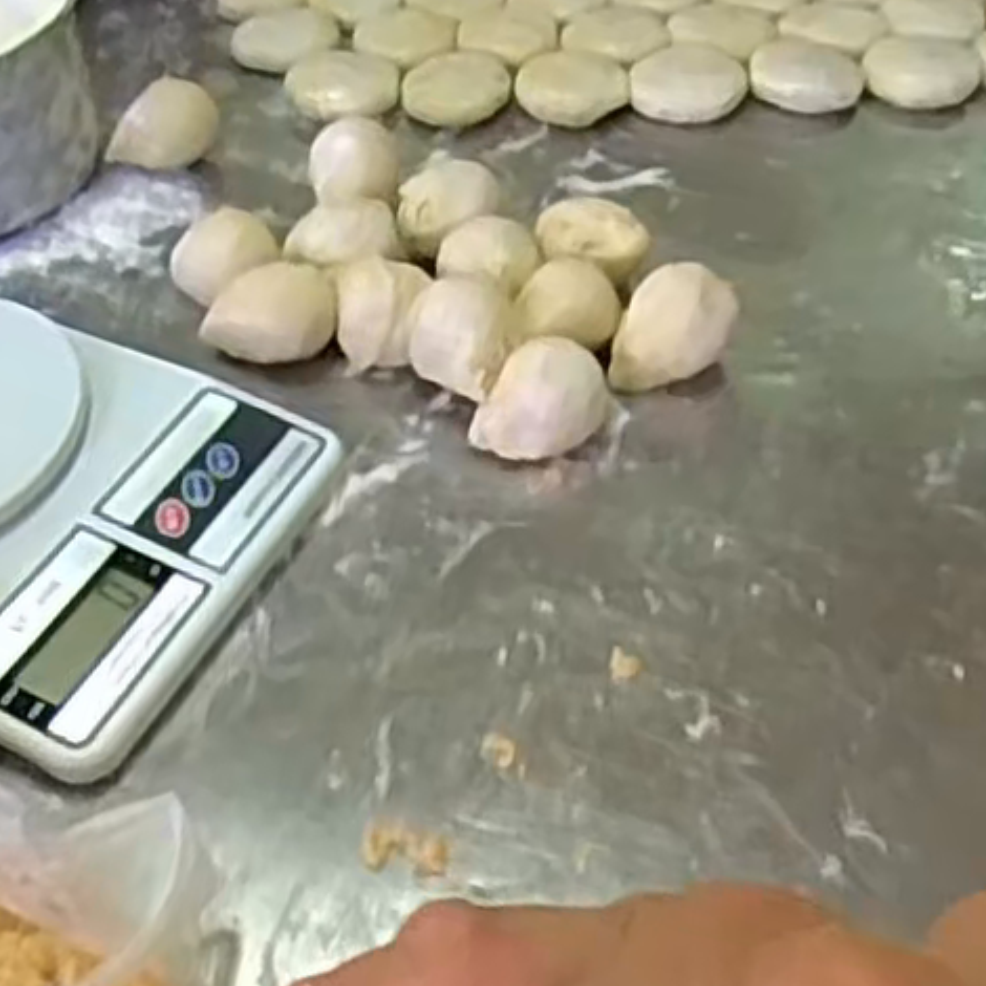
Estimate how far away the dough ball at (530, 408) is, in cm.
51.7
